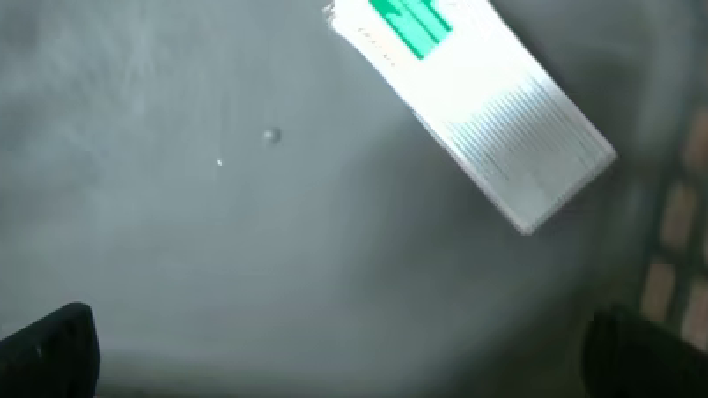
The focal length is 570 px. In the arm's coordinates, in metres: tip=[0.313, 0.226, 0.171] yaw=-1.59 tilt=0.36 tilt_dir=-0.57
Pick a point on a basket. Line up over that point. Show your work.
Basket: pixel (41, 78)
Where the gripper would land: (271, 160)
Error right in the picture ~ -0.090 m
Error up in the picture ~ 0.034 m
Picture right, in the arm's axes = (cos(yaw), sin(yaw)) = (cos(-1.59), sin(-1.59)) = (-0.019, -1.000)
Picture up, in the arm's axes = (-sin(yaw), cos(yaw)) = (1.000, -0.019)
Move = error right * picture right + error up * picture up = -0.090 * (-0.019, -1.000) + 0.034 * (1.000, -0.019) = (0.036, 0.089) m
Target = tip + move = (0.313, 0.226) + (0.036, 0.089) = (0.349, 0.315) m
Distance to move = sqrt(0.036**2 + 0.089**2) = 0.096 m
Lined up to begin with (within 0.02 m)? 0.096 >= 0.02, so no
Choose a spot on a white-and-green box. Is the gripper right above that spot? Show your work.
White-and-green box: pixel (471, 78)
Where the gripper would land: (271, 160)
Error right in the picture ~ 0.076 m
Error up in the picture ~ 0.035 m
Picture right, in the arm's axes = (cos(yaw), sin(yaw)) = (cos(-1.59), sin(-1.59)) = (-0.019, -1.000)
Picture up, in the arm's axes = (-sin(yaw), cos(yaw)) = (1.000, -0.019)
Move = error right * picture right + error up * picture up = 0.076 * (-0.019, -1.000) + 0.035 * (1.000, -0.019) = (0.034, -0.077) m
Target = tip + move = (0.313, 0.226) + (0.034, -0.077) = (0.347, 0.149) m
Distance to move = sqrt(0.034**2 + (-0.077)**2) = 0.084 m
Lined up (within 0.02 m)? 0.084 >= 0.02, so no
